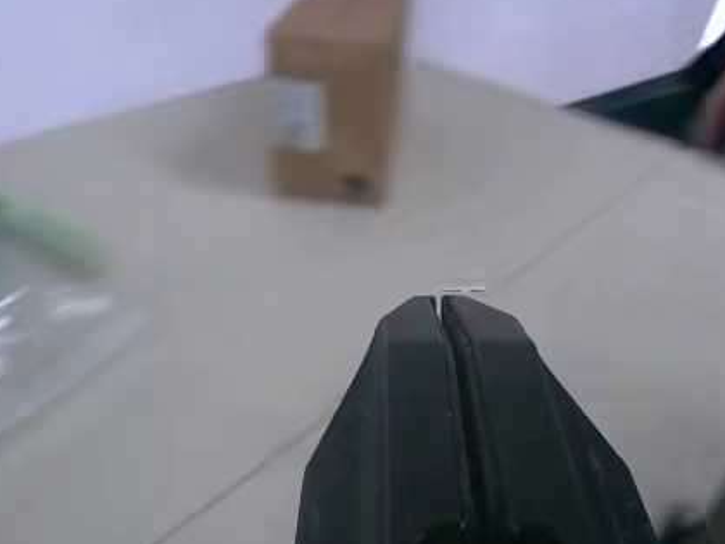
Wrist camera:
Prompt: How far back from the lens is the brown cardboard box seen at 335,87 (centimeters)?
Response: 45.1 centimeters from the camera.

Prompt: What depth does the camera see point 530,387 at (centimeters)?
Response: 7.0 centimeters from the camera.

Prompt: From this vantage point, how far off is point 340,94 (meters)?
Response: Close to 0.453 meters.

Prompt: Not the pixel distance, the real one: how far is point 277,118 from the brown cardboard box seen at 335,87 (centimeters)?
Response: It's about 4.7 centimeters.

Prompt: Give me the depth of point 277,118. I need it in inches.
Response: 18.4 inches from the camera.

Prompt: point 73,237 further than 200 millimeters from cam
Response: Yes.

